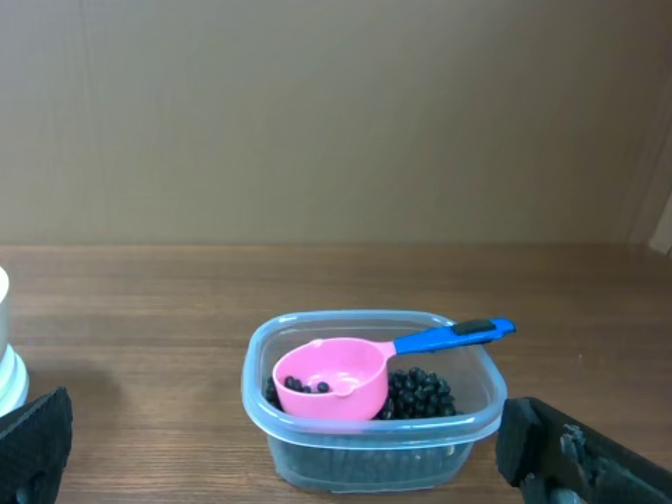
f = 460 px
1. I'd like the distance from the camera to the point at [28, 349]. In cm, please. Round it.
39 cm
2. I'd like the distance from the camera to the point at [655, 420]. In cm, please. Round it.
37 cm
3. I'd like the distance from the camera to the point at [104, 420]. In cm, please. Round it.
32 cm
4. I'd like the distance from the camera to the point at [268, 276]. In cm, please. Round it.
54 cm
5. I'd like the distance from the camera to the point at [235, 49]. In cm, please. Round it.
53 cm
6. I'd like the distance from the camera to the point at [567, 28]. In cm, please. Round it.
58 cm
